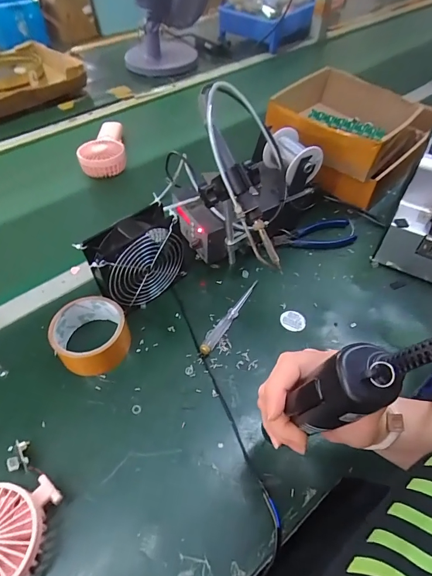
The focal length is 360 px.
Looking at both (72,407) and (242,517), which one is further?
(72,407)

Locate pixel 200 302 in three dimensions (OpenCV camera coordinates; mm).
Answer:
(-22, 21, 519)

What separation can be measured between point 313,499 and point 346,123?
60.4 cm

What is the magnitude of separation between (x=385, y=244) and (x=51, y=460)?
0.51 m

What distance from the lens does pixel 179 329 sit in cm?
49.2

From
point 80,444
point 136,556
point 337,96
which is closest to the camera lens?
point 136,556

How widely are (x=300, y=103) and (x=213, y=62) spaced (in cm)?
52.2

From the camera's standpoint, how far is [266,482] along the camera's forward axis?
0.37 m

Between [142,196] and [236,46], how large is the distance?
0.71 meters

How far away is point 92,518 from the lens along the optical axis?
358 mm

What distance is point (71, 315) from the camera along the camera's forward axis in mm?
470

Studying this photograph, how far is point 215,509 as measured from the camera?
362mm

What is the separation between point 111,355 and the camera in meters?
0.46

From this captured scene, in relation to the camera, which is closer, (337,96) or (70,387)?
(70,387)

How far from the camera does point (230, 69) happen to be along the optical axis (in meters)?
1.09

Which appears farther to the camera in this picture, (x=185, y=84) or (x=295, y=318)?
(x=185, y=84)

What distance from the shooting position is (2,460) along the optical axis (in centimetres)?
38.6

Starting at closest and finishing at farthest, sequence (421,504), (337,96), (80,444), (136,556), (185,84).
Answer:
1. (421,504)
2. (136,556)
3. (80,444)
4. (337,96)
5. (185,84)

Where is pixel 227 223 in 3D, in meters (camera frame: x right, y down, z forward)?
(0.016, -0.088, 0.496)

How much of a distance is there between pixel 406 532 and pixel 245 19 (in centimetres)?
133.7

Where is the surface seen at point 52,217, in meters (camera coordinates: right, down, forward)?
(-0.291, -0.126, 0.645)

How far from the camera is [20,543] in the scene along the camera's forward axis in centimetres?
30.8

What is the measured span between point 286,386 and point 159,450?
208mm
